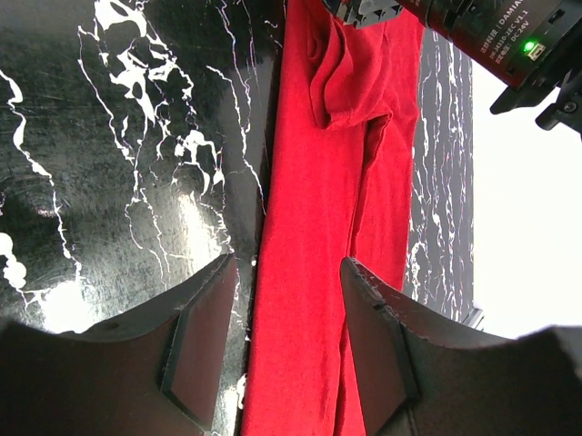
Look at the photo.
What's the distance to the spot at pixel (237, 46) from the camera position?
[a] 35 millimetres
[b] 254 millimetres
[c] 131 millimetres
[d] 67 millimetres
b
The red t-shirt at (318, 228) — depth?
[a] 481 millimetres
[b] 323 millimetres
b
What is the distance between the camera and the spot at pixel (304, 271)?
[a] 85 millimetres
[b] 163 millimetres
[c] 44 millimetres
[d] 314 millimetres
d
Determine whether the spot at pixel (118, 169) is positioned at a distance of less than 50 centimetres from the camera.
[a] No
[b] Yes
b
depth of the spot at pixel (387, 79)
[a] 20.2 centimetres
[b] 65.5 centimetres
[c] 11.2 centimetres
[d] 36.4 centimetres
d
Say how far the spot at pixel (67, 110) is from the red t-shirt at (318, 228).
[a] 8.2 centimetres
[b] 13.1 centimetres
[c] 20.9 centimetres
c
